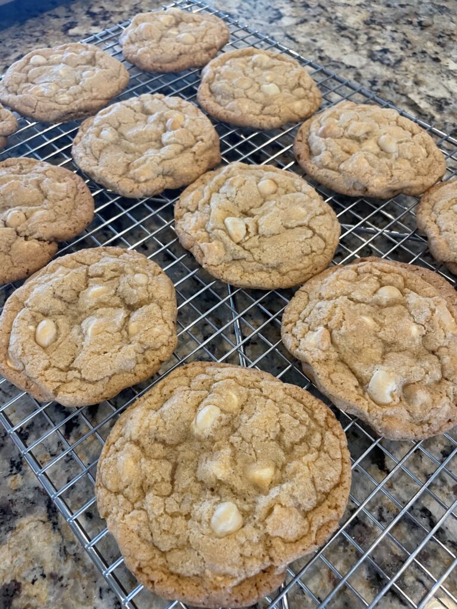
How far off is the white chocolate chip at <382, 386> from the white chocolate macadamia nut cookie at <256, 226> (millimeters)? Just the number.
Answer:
101
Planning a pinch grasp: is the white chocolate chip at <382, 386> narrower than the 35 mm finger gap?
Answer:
yes
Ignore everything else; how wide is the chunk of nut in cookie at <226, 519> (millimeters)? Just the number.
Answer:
11
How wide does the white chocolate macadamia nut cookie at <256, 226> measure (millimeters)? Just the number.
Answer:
81
